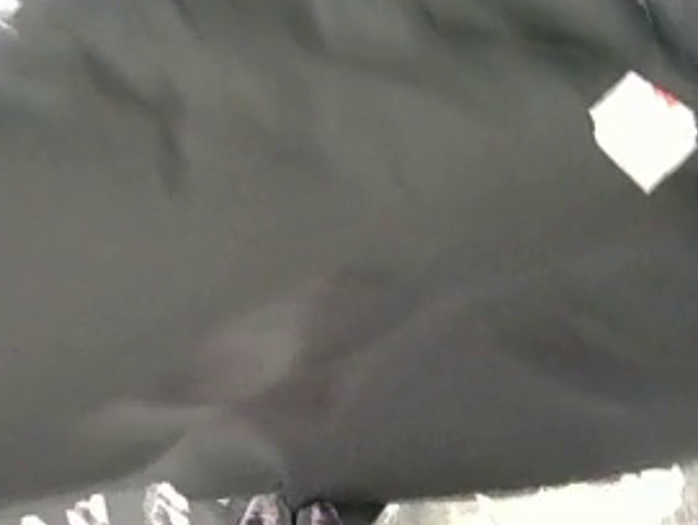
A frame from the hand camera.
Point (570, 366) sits 39.7 cm from the camera.
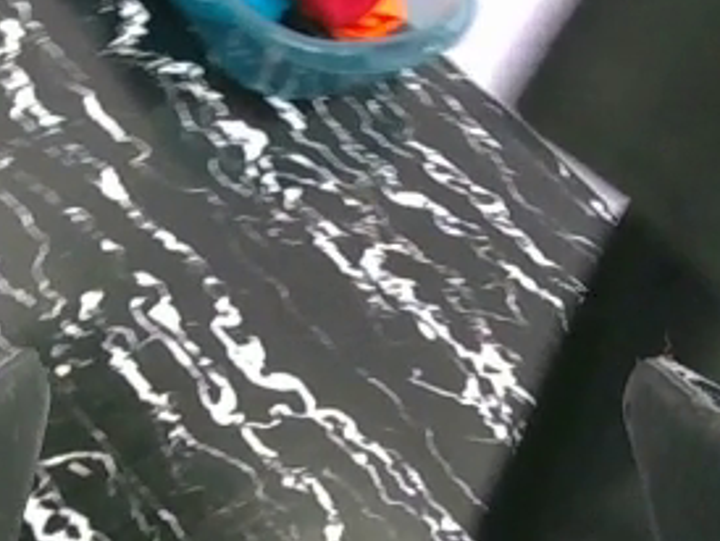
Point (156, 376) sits 63.7 cm from the camera.
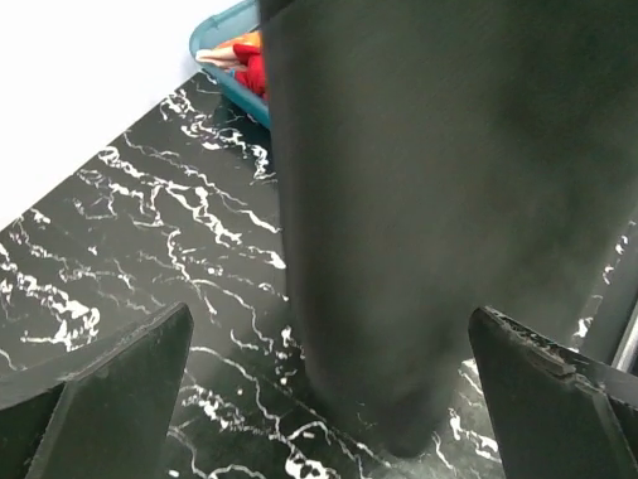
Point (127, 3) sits 68.5 cm from the camera.
